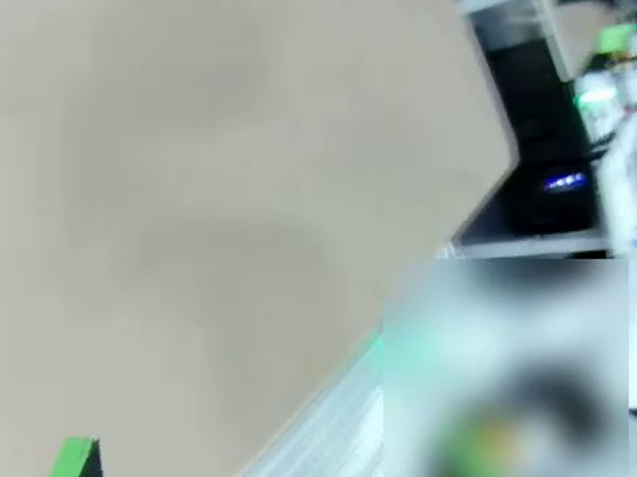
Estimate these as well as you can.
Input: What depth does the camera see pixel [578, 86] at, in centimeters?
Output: 187.4 centimeters
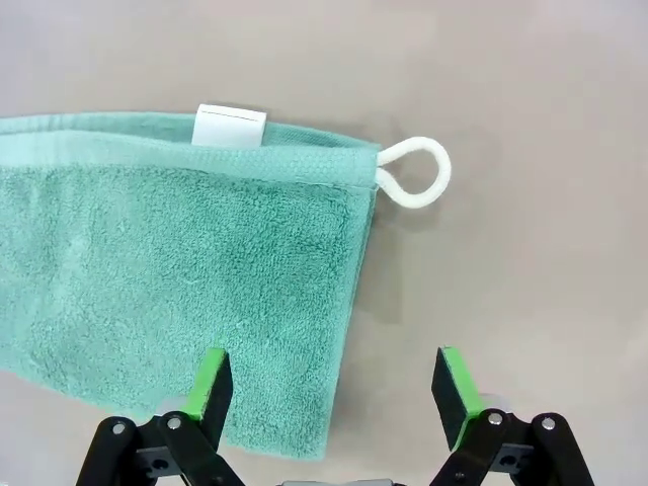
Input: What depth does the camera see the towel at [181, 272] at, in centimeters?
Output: 16.8 centimeters
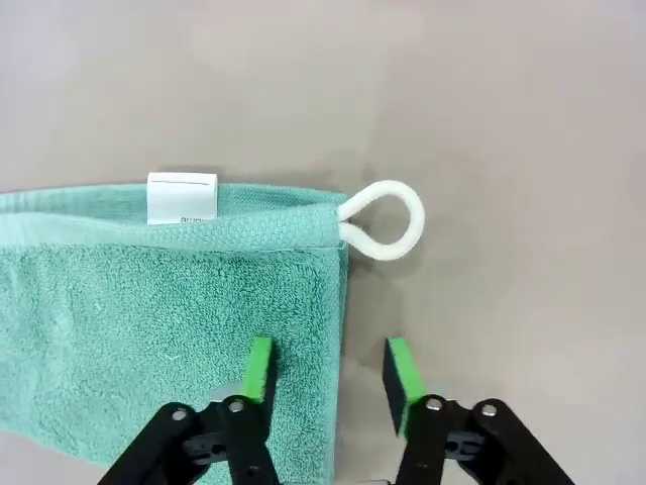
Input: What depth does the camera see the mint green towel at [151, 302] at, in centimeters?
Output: 14.9 centimeters
